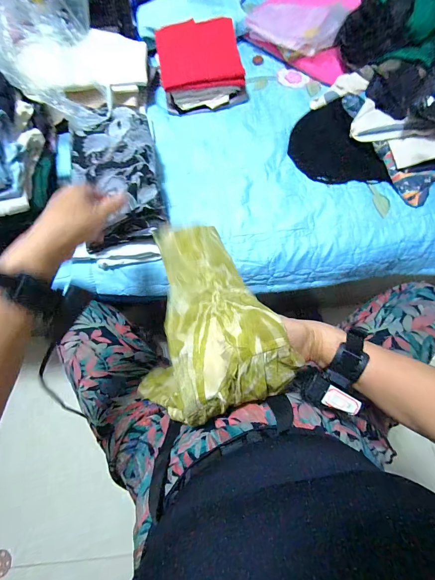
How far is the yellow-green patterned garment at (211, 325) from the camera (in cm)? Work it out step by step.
Opposite edges: (203, 225), (203, 424)
Physical span ≈ 29.9 cm
Apparent span = 424 - 225 = 199 px
Focal length ≈ 290 px
Distance from the camera = focal length · physical span / apparent span = 290 · 29.9 / 199 = 43.6 cm
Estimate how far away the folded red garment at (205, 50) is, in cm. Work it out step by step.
Opposite edges: (157, 53), (239, 54)
Physical span ≈ 19.5 cm
Apparent span = √((239 - 157)² + (54 - 53)²) = 82 px
Distance from the camera = focal length · physical span / apparent span = 290 · 19.5 / 82 = 69.0 cm
